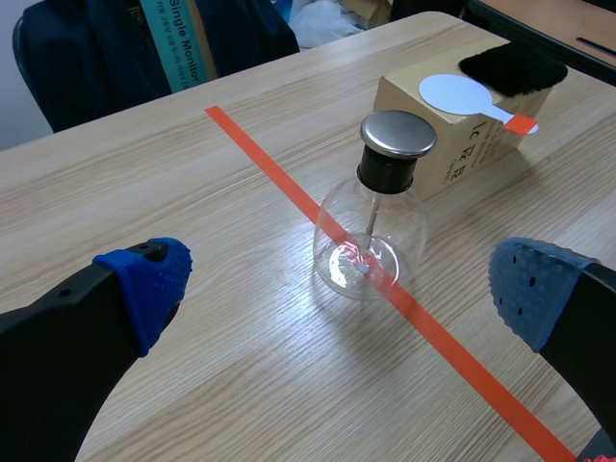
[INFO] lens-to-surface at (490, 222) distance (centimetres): 39.9
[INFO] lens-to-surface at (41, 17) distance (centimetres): 51.6
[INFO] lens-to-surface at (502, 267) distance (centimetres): 10.4
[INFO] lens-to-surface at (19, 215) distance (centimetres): 38.5
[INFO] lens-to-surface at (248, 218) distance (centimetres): 39.1
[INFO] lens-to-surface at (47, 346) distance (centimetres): 6.6
